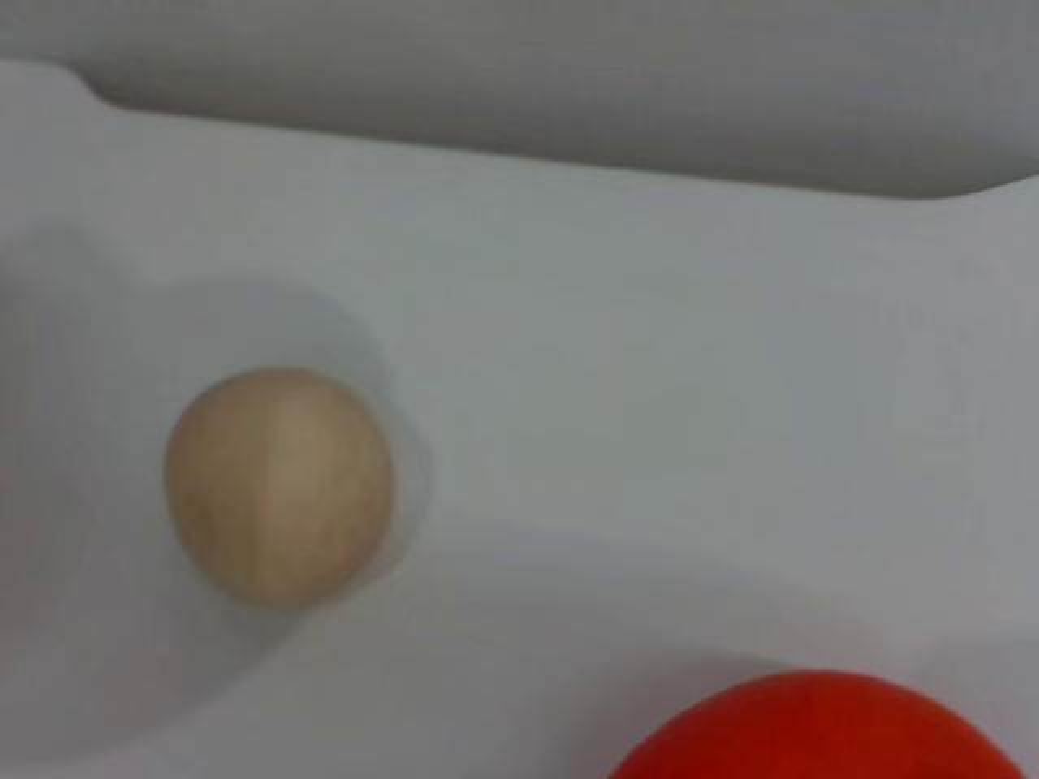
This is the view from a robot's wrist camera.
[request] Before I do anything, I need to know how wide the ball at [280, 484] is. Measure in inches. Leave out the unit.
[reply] 2.2
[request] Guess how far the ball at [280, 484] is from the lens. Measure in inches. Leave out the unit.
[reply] 8.9
